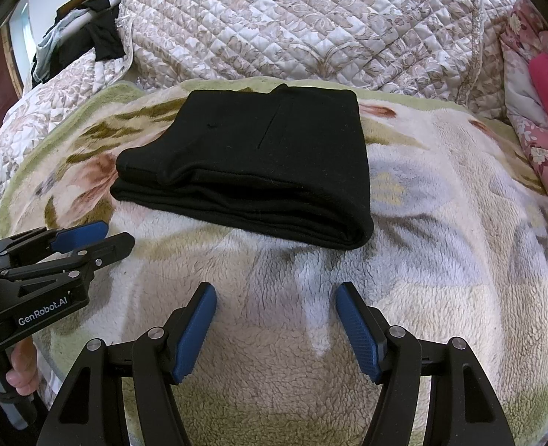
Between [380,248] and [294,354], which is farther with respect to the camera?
[380,248]

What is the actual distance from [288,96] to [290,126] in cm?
6.4

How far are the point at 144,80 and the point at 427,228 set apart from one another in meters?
0.65

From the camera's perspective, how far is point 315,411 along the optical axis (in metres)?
0.07

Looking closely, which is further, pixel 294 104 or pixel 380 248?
pixel 294 104

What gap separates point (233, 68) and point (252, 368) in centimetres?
48.0

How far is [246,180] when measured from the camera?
0.393 feet

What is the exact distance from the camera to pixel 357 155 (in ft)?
0.45

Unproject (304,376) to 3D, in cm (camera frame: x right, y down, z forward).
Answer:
(1.4, 6.9, 8.6)

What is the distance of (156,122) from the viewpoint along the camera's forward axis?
0.30m

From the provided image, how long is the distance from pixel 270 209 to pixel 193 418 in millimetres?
119

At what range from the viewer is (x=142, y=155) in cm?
14.4

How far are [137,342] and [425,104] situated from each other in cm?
42.3

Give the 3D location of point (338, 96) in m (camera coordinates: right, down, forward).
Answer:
(0.064, -0.126, 0.196)

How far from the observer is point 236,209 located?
13.7cm

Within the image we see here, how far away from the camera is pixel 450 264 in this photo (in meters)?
0.11

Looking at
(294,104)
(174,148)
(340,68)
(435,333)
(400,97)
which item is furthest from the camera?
(340,68)

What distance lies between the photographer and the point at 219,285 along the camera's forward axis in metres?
0.12

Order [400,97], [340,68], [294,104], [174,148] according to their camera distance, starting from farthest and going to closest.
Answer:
[340,68], [400,97], [294,104], [174,148]

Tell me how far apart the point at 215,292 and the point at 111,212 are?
13.9 centimetres

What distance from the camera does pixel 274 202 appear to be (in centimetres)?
12.5

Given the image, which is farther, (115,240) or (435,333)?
(115,240)

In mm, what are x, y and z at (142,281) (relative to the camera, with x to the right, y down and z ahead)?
(-82, 36, 123)
